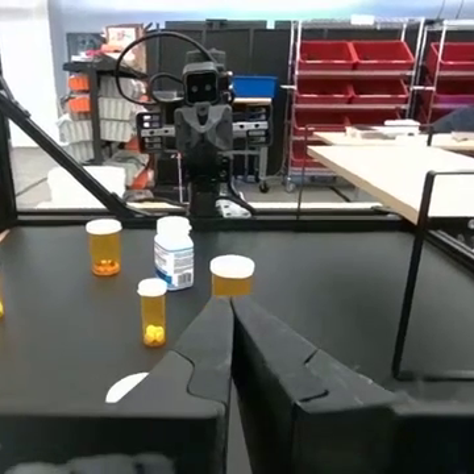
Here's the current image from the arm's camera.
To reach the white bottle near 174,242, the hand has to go left.
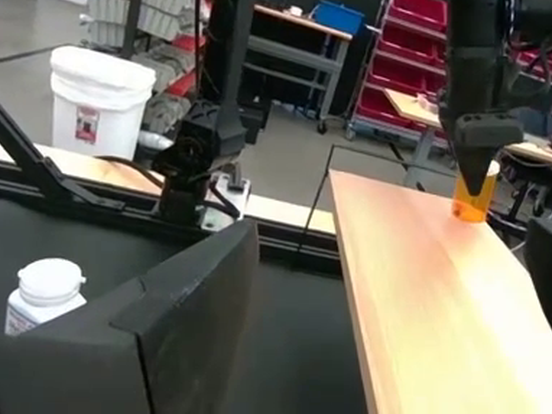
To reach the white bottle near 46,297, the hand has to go left.
